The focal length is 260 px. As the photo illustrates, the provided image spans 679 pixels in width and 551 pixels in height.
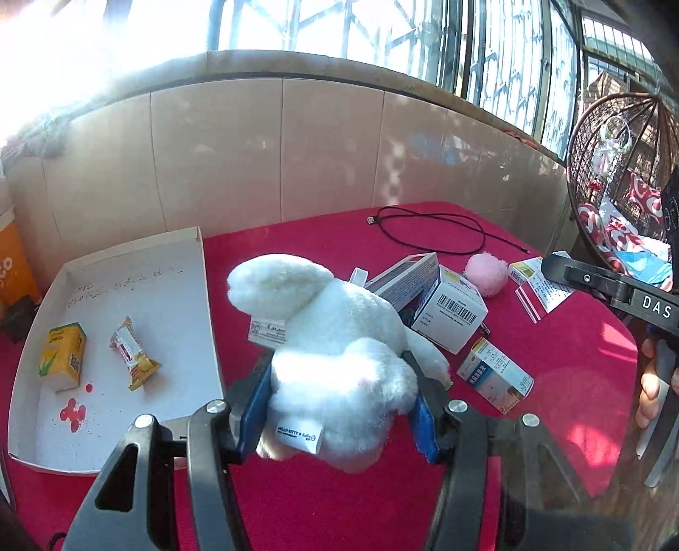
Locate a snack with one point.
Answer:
(134, 354)

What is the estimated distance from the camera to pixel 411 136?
0.477 metres

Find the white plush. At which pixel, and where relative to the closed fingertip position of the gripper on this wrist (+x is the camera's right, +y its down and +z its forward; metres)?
[340, 339], offset (0.002, -0.014, -0.030)

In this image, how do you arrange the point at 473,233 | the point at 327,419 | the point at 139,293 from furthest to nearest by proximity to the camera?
the point at 473,233
the point at 139,293
the point at 327,419

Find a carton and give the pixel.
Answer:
(63,356)

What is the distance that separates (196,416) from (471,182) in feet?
2.721

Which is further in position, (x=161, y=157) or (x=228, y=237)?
(x=228, y=237)

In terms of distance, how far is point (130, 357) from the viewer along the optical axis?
0.174 meters

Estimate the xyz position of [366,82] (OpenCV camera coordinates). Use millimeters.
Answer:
(59, -404, 399)

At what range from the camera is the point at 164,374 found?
0.193 m

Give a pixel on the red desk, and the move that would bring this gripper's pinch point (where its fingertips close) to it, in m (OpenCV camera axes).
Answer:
(323, 500), offset (-0.009, 0.111, 0.003)

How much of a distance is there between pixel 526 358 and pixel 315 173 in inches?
16.81

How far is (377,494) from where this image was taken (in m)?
0.138

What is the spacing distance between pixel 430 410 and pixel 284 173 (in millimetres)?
414

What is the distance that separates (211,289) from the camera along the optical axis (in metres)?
0.295

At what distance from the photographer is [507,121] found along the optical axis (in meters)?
0.917

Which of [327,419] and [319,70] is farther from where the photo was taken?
[319,70]

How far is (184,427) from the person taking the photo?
0.220ft

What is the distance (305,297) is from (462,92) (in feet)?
2.775

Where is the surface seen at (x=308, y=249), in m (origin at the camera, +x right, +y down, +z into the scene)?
(-0.040, -0.054, 0.380)

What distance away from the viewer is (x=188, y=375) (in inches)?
7.81

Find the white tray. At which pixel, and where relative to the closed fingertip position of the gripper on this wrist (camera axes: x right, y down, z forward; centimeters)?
(140, 297), offset (-24.8, -2.1, 13.5)
